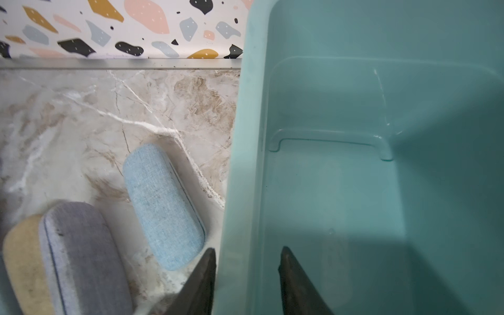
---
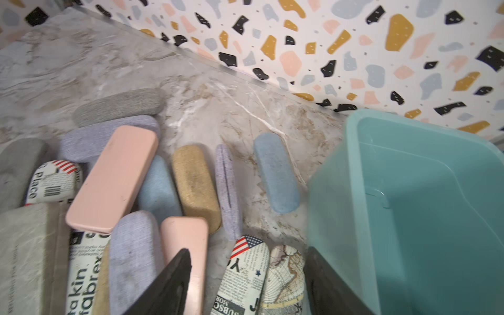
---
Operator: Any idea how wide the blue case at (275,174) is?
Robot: About 2.6 in across.
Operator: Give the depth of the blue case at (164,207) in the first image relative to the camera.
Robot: I'd say 8.4 in.
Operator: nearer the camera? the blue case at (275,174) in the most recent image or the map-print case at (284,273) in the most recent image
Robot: Going with the map-print case.
